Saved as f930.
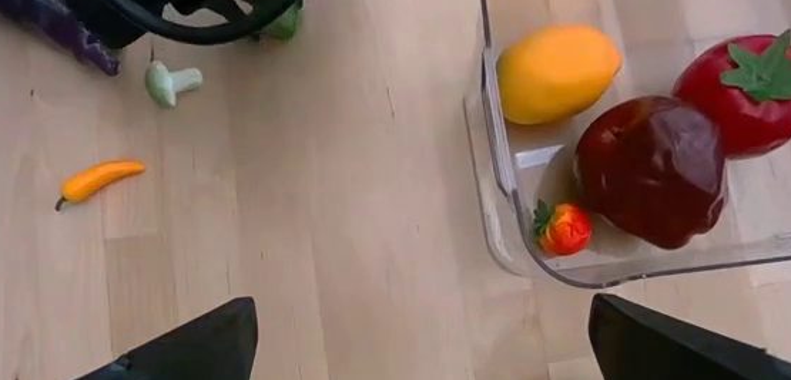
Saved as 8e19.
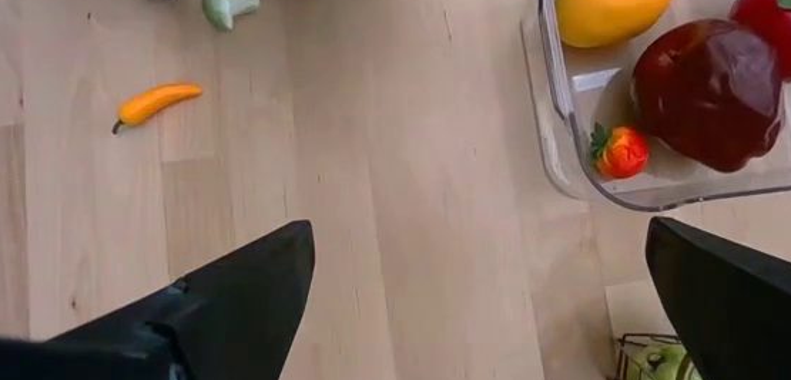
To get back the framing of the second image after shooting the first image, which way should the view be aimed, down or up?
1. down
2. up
1. down
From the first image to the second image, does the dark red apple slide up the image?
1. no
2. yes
2. yes
